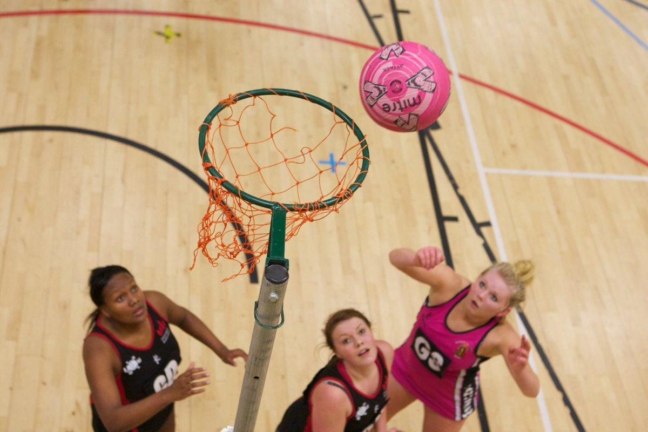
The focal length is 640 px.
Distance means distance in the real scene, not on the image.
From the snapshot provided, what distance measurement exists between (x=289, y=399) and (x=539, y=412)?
5.69 feet

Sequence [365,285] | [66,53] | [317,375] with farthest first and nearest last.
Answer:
[66,53] → [365,285] → [317,375]

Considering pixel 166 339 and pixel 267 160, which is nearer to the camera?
pixel 166 339

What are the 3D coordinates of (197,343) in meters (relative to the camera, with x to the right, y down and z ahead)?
(-0.87, 0.88, 4.39)

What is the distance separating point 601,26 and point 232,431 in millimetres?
6080

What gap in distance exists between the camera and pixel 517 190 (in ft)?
18.1

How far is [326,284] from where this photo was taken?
478cm

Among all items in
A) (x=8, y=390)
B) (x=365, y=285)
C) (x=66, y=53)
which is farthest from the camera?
(x=66, y=53)

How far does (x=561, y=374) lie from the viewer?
4.59m

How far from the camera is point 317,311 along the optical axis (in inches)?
182

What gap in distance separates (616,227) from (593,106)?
4.76 feet

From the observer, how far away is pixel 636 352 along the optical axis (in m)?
4.75

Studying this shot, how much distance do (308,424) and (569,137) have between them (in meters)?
4.09

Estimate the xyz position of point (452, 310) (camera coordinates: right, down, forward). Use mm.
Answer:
(698, 513, 3457)

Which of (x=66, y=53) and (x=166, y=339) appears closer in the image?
(x=166, y=339)

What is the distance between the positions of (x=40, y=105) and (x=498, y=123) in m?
4.08

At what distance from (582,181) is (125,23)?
4.50 meters

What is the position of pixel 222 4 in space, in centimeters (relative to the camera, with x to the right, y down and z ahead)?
(-104, -215, 646)

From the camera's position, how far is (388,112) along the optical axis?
291cm

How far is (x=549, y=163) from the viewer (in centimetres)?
576

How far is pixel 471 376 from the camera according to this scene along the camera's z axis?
3.52m

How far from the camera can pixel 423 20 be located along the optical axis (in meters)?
6.75

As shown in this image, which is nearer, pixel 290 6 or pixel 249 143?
pixel 249 143
